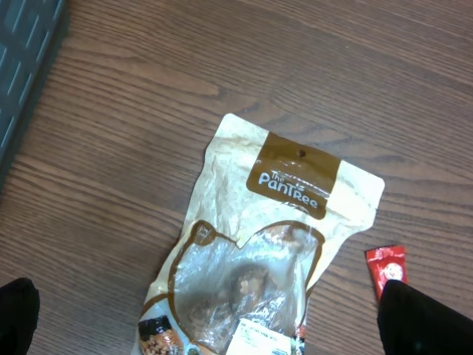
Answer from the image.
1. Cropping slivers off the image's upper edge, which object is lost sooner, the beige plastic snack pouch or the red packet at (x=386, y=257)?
the beige plastic snack pouch
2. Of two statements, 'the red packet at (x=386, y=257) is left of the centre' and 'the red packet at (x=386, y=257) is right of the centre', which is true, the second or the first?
the second
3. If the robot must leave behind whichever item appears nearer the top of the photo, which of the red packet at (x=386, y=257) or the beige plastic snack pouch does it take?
the red packet
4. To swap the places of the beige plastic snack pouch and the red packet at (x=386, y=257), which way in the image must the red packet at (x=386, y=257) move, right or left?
left
